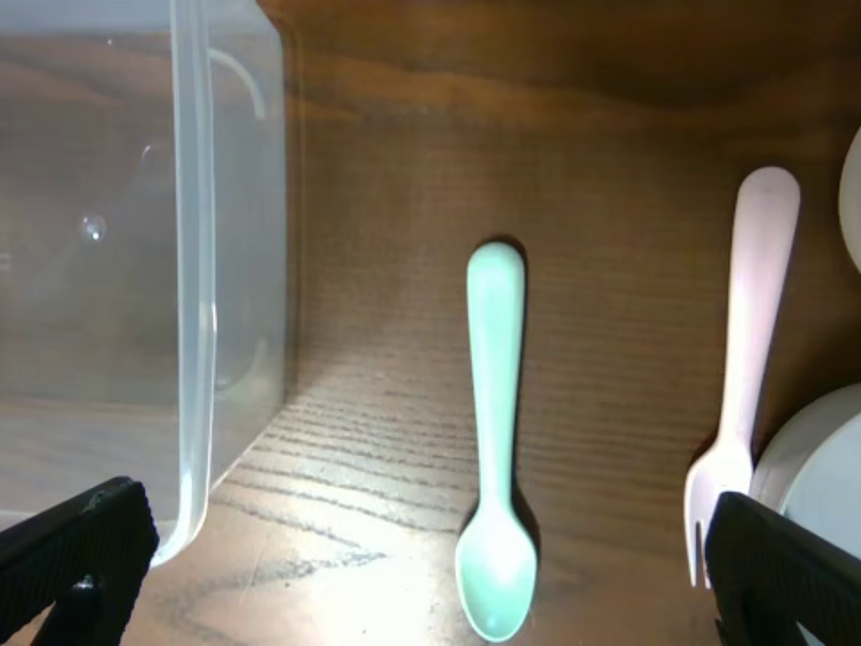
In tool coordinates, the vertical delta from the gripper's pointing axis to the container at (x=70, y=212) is 1.0 cm up.
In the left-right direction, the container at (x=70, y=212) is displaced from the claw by 15.3 cm to the left.
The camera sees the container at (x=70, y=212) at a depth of 25.0 cm.
